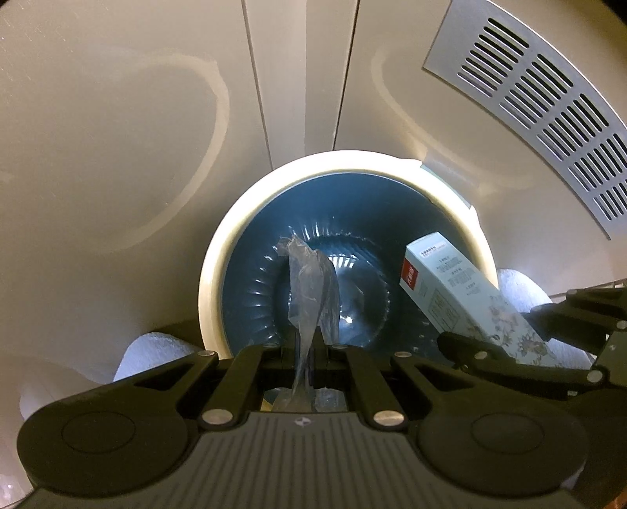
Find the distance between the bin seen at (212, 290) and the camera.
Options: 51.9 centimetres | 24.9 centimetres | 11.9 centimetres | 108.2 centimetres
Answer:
24.9 centimetres
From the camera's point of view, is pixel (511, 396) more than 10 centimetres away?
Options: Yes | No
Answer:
No
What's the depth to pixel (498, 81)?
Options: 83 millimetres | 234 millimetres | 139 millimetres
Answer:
139 millimetres
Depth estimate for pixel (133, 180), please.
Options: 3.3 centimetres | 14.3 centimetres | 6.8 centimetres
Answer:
14.3 centimetres
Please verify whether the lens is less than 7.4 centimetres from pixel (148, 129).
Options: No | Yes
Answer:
No
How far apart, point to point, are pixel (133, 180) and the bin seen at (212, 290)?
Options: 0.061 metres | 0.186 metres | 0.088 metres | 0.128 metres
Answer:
0.128 metres
